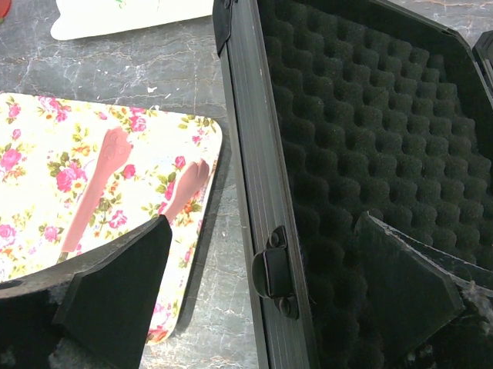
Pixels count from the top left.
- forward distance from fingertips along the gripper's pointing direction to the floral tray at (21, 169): 0.158 metres.
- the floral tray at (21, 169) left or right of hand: Left.
